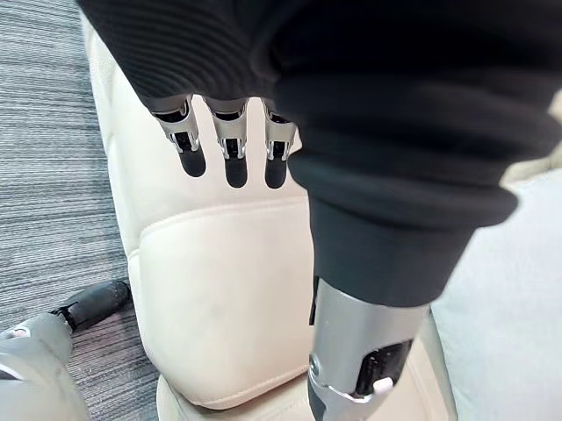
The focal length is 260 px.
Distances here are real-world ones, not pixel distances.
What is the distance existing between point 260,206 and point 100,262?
47.9 centimetres

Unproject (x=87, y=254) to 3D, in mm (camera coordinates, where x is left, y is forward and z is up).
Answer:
(415, 549, -75)

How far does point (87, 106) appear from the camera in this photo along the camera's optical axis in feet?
1.993

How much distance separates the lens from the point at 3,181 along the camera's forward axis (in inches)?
20.17

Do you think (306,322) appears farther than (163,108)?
Yes

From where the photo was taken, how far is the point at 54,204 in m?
0.543

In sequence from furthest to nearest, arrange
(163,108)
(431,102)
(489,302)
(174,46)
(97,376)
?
(97,376) > (489,302) > (163,108) > (174,46) > (431,102)

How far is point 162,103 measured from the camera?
98 millimetres

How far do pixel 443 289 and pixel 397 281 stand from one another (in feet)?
0.046

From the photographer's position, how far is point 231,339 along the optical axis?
249 mm

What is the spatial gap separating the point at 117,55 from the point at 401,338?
0.346 ft

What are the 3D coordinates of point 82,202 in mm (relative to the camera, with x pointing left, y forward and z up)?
(438, 565, 35)

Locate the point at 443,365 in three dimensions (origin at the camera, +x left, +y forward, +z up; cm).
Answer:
(-20.7, 35.7, -19.7)

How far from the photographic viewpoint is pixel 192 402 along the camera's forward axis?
242 mm

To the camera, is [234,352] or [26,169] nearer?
[234,352]

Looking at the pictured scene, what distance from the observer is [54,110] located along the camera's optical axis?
22.71 inches

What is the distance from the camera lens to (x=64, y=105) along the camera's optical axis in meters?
0.588

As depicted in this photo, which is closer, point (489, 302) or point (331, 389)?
point (331, 389)

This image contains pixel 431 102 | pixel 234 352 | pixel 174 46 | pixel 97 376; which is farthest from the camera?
pixel 97 376

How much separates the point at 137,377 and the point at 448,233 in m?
0.686

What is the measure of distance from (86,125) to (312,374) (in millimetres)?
742

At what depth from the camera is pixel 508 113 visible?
4.4cm

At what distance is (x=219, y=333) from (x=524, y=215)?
1.384ft
